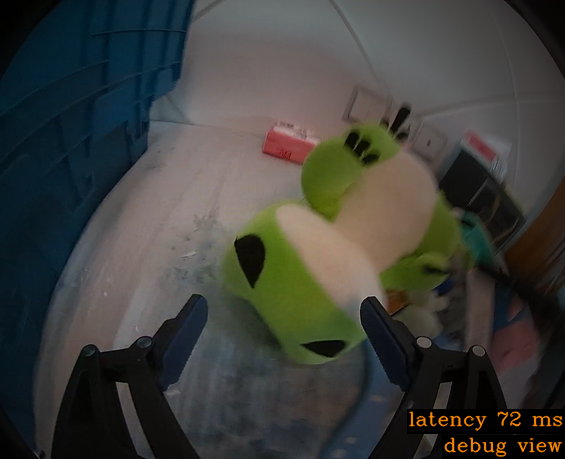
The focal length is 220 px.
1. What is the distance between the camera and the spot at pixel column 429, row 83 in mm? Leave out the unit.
285
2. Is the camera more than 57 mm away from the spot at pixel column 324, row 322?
yep
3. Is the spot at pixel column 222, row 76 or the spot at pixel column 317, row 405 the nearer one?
spot at pixel column 317, row 405
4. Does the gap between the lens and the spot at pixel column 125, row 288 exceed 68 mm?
yep
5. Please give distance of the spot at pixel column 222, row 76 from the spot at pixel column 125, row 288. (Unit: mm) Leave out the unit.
411
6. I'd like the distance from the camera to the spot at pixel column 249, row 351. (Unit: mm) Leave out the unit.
166
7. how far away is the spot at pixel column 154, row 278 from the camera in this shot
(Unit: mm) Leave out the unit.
182
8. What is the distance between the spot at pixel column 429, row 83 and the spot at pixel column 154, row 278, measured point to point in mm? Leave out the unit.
573
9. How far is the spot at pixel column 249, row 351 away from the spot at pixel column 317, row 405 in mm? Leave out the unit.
79
